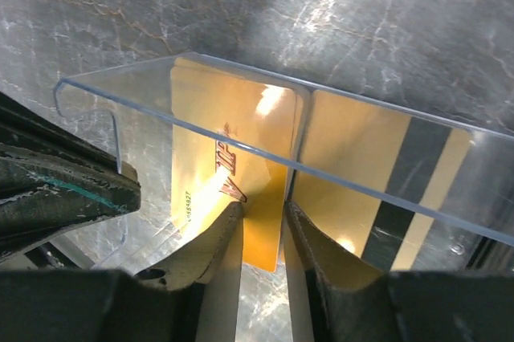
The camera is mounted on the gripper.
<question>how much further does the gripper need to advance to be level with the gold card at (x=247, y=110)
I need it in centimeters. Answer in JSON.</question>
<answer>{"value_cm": 2.2}</answer>
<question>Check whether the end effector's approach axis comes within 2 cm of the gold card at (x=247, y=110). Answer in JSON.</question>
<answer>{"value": false}</answer>
